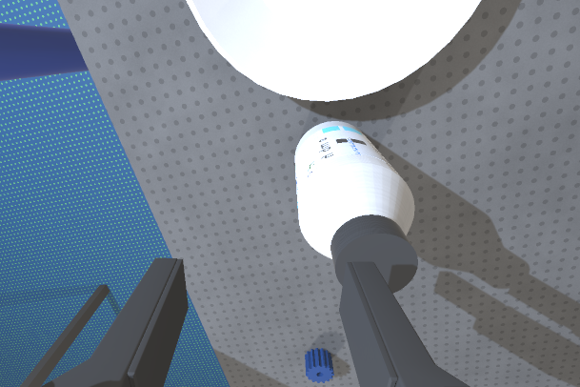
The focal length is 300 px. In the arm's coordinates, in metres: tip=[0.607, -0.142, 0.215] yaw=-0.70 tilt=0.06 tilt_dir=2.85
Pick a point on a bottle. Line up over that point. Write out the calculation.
Bottle: at (354, 203)
Where the gripper would land: (277, 150)
Gap right in the picture ~ 0.034 m
Gap up in the picture ~ 0.011 m, ignoring height (the point only appears below the landing spot because of the viewpoint)
Picture right, in the arm's axes = (cos(yaw), sin(yaw)) = (cos(-0.70), sin(-0.70)) = (0.765, -0.644)
Picture up, in the arm's axes = (-sin(yaw), cos(yaw)) = (0.644, 0.765)
Move = gap right * picture right + gap up * picture up = 0.034 * (0.765, -0.644) + 0.011 * (0.644, 0.765) = (0.033, -0.013) m
Goal = tip + move = (0.607, -0.142) + (0.033, -0.013) = (0.640, -0.155) m
Distance to move = sqrt(0.033**2 + (-0.013)**2) = 0.035 m
Lined up before the move (within 0.02 m)? 0.035 >= 0.02, so no
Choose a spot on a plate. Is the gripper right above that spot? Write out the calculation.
Plate: at (333, 0)
Where the gripper would land: (277, 150)
Gap right in the picture ~ 0.029 m
Gap up in the picture ~ 0.094 m
Picture right, in the arm's axes = (cos(yaw), sin(yaw)) = (cos(-0.70), sin(-0.70)) = (0.765, -0.644)
Picture up, in the arm's axes = (-sin(yaw), cos(yaw)) = (0.644, 0.765)
Move = gap right * picture right + gap up * picture up = 0.029 * (0.765, -0.644) + 0.094 * (0.644, 0.765) = (0.083, 0.053) m
Goal = tip + move = (0.607, -0.142) + (0.083, 0.053) = (0.690, -0.089) m
Distance to move = sqrt(0.083**2 + 0.053**2) = 0.098 m
Lined up (within 0.02 m)? 0.098 >= 0.02, so no
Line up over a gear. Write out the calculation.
Gear: at (319, 365)
Where the gripper would land: (277, 150)
Gap right in the picture ~ 0.048 m
Gap up in the picture ~ -0.211 m
Picture right, in the arm's axes = (cos(yaw), sin(yaw)) = (cos(-0.70), sin(-0.70)) = (0.765, -0.644)
Picture up, in the arm's axes = (-sin(yaw), cos(yaw)) = (0.644, 0.765)
Move = gap right * picture right + gap up * picture up = 0.048 * (0.765, -0.644) + (-0.211) * (0.644, 0.765) = (-0.099, -0.192) m
Goal = tip + move = (0.607, -0.142) + (-0.099, -0.192) = (0.508, -0.334) m
Distance to move = sqrt((-0.099)**2 + (-0.192)**2) = 0.216 m
Lined up before the move (within 0.02 m)? 0.216 >= 0.02, so no
